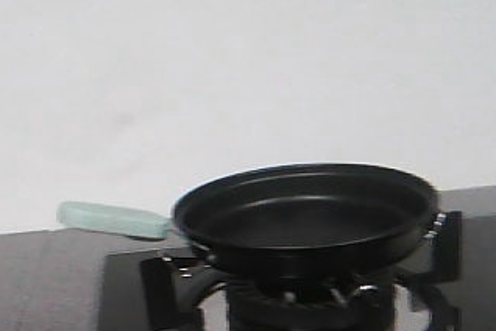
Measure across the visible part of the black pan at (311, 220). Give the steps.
Actual span ≈ 15.0 cm
Edge pixels: (181, 232), (437, 210)
Span in pixels = sqrt((437 - 181)^2 + (232 - 210)^2) = 257 px
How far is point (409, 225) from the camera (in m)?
0.423
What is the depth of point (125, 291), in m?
0.603
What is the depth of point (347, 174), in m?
0.543
